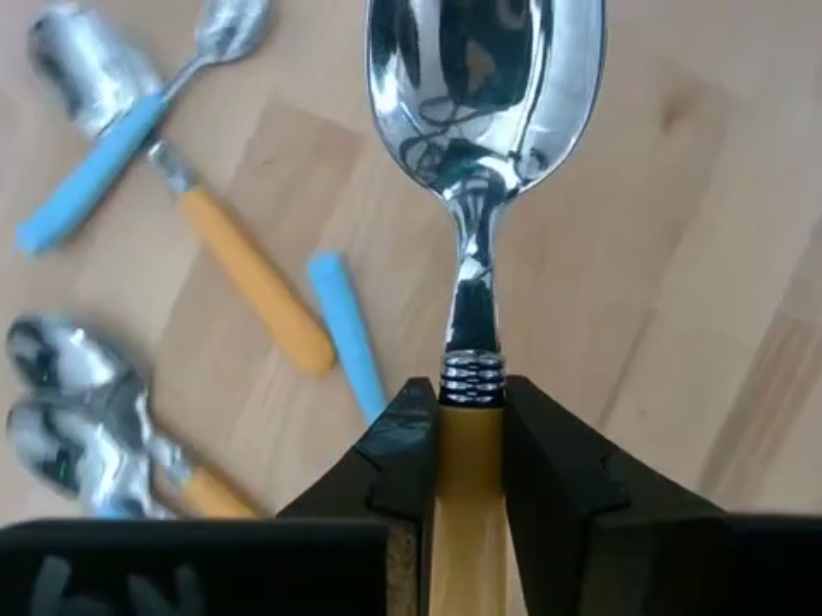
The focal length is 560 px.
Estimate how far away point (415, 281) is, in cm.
23.7
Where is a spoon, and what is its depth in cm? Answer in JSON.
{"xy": [485, 65], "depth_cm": 9.6}
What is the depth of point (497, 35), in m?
0.095
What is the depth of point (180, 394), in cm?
24.3
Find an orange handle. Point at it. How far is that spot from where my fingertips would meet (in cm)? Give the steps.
Where the fingertips would meet: pixel (455, 409), depth ≈ 11.0 cm
Orange handle: pixel (302, 339), depth ≈ 23.5 cm
Ahead = object depth − fingertip depth = 23.5 − 11.0 = 12.5 cm
Right of the fingertips ≈ -5.3 cm
Down from the fingertips ≈ -0.8 cm
Total distance = √(ahead² + right² + down²) = √(12.5² + (-5.3)² + (-0.8)²) = 13.6 cm
